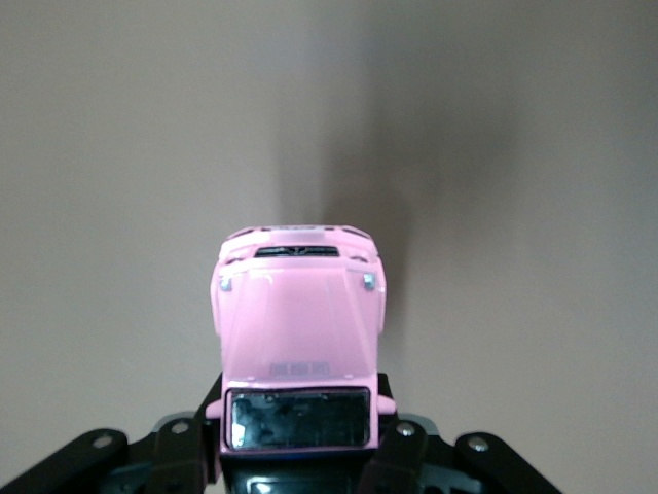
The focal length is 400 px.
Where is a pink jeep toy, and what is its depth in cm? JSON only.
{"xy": [298, 292], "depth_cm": 11.5}
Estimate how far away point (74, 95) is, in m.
0.248
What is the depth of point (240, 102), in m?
0.245
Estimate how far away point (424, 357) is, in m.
0.270
